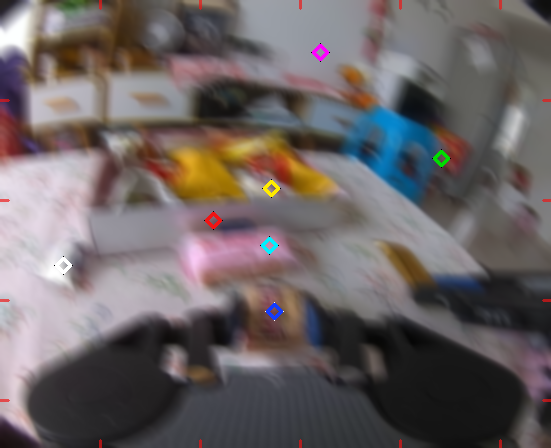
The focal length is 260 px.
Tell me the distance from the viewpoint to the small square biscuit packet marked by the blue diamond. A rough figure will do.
about 13 cm

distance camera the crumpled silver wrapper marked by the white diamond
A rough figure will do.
about 15 cm

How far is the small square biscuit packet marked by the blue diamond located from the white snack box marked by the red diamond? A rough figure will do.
about 10 cm

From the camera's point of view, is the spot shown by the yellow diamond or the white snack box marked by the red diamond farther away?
the spot shown by the yellow diamond

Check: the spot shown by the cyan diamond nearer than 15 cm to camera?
no

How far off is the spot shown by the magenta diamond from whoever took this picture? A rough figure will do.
about 116 cm

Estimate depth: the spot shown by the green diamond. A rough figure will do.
about 146 cm

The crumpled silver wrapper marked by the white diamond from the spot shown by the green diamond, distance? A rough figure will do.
about 194 cm

